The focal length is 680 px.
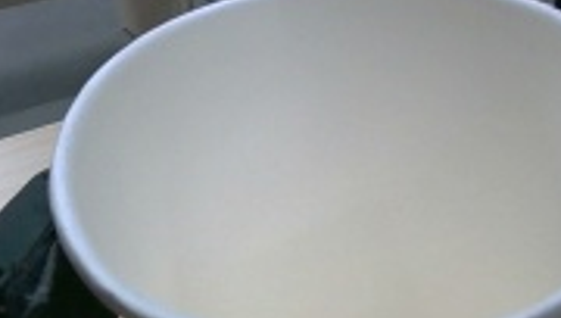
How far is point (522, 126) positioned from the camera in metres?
0.091

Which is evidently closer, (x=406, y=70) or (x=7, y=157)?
(x=406, y=70)

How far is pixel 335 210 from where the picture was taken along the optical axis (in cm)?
11.8

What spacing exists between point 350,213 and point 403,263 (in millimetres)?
14

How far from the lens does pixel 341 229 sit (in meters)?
0.120

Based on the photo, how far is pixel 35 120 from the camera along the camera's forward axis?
71.14 inches

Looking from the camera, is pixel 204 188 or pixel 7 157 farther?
pixel 7 157

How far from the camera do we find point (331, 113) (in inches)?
4.18

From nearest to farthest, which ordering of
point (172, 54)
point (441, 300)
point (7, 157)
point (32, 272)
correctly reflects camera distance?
point (32, 272), point (172, 54), point (441, 300), point (7, 157)

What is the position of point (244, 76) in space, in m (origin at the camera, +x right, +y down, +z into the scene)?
(-0.005, -0.012, 0.100)

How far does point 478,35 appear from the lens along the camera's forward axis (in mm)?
92

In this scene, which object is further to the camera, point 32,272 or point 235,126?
point 235,126

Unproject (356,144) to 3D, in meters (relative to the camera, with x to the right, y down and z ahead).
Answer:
(0.012, -0.002, 0.109)

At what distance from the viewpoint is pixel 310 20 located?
99 millimetres

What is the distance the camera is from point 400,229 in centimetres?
11.6

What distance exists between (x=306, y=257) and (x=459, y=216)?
3.0 cm

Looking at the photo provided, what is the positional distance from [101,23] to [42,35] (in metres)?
0.207

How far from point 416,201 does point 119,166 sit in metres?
0.050

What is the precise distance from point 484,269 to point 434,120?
0.081 feet

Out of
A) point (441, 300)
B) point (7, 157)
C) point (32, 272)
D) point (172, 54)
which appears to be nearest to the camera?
point (32, 272)

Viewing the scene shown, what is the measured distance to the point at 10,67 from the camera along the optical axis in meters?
2.117

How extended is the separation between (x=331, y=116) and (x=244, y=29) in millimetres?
20

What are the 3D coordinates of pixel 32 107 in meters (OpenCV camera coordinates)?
(-0.683, -0.142, 1.870)
